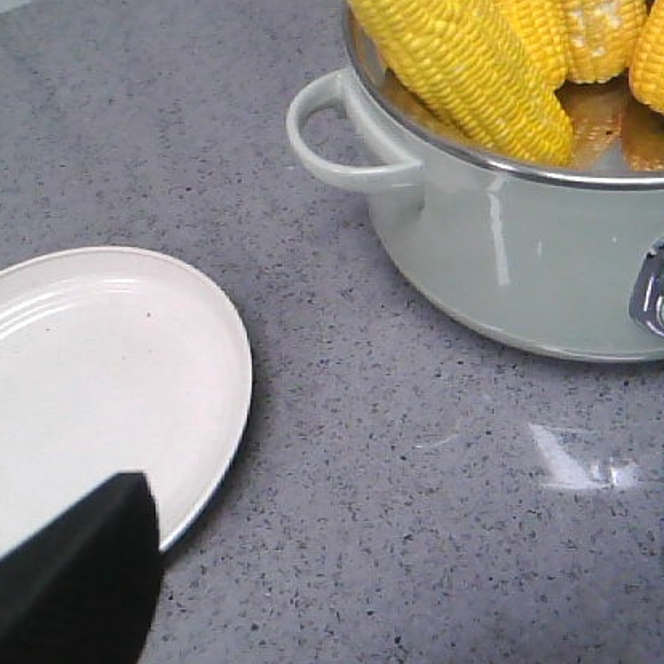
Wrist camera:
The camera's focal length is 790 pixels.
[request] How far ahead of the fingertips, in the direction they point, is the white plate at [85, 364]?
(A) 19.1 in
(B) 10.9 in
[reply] (B) 10.9 in
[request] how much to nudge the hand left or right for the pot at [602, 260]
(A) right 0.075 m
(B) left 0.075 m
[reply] (A) right 0.075 m
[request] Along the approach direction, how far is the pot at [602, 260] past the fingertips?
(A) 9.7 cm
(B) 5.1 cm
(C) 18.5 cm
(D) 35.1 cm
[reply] (C) 18.5 cm
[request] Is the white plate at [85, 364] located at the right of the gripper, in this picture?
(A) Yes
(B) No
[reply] (B) No
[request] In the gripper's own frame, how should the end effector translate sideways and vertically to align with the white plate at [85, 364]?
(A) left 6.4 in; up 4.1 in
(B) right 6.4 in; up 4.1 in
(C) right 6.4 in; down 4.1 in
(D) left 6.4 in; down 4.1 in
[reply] (D) left 6.4 in; down 4.1 in
